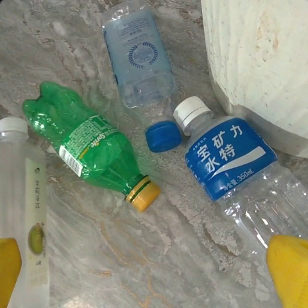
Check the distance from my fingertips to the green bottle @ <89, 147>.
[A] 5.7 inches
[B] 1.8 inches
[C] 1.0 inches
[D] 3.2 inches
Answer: A
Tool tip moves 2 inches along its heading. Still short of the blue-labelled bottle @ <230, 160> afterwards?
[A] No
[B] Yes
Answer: B
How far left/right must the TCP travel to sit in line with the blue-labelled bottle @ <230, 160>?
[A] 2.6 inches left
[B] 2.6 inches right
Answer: B
